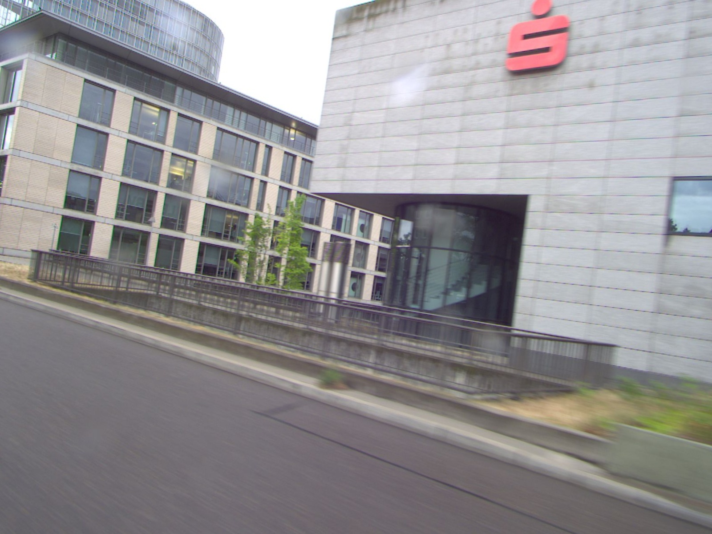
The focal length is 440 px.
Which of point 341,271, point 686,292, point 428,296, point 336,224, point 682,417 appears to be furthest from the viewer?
point 336,224

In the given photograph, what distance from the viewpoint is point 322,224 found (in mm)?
50961

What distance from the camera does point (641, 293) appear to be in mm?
11912

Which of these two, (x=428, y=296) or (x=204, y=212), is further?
(x=204, y=212)

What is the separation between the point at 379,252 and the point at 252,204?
18.5m

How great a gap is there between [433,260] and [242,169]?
3260 centimetres

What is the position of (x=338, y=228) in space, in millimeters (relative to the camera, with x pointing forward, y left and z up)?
(54499, 2112, 4618)

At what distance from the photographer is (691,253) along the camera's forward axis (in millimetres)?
11482

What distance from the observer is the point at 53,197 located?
3499cm

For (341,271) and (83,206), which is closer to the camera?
(341,271)

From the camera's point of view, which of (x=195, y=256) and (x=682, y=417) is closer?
(x=682, y=417)

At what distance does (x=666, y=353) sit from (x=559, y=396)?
4.47 m

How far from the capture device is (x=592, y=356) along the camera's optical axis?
8.27 m

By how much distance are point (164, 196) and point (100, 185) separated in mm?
5161

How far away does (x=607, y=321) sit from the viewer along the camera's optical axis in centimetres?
1221

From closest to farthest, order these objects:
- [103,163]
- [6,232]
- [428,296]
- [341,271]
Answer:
[428,296] < [341,271] < [6,232] < [103,163]

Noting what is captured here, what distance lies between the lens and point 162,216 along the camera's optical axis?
40.3m

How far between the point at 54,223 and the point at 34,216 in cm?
133

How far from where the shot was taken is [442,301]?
635 inches

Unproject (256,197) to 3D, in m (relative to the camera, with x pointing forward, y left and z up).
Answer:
(45.70, 10.35, 6.89)

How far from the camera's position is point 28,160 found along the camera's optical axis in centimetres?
3394

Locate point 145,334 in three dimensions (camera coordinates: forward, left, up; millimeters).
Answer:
(7547, 3644, -1125)

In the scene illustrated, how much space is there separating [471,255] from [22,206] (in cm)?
3468
